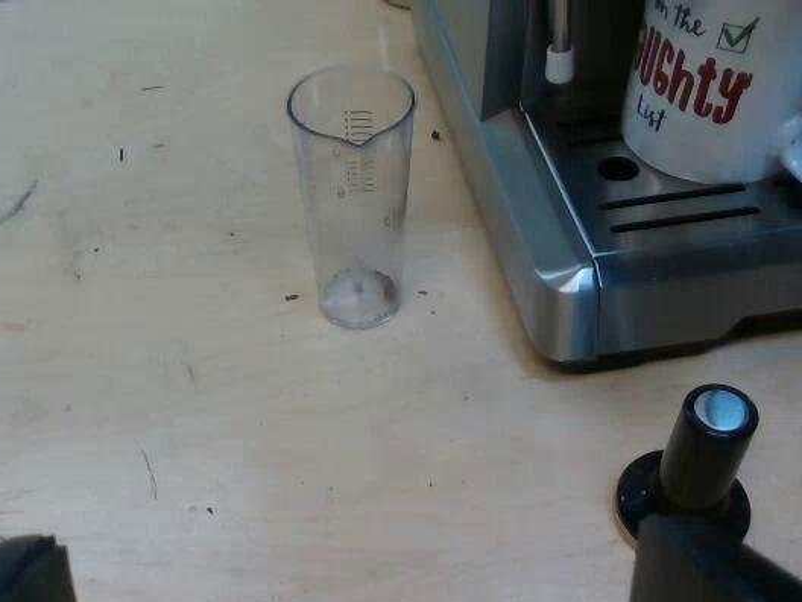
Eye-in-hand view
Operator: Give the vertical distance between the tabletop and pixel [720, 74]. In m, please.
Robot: 0.108 m.
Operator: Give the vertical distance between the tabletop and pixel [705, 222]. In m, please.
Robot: 0.053 m.
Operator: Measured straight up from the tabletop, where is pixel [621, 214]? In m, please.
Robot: 0.054 m.
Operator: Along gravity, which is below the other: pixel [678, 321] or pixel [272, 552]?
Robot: Pixel [272, 552].
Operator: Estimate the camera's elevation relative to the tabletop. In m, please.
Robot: 0.321 m.
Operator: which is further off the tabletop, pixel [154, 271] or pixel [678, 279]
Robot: Pixel [678, 279].
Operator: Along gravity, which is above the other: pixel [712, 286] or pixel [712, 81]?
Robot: Pixel [712, 81].
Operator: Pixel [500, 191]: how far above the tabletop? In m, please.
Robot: 0.045 m.
